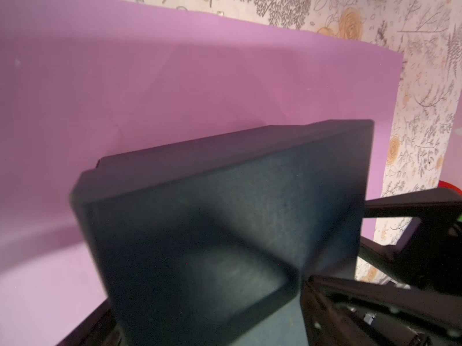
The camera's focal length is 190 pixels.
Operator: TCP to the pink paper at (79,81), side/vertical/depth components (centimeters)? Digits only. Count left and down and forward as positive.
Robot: [7.0, -8.6, 5.0]
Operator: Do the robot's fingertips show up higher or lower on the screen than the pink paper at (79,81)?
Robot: lower
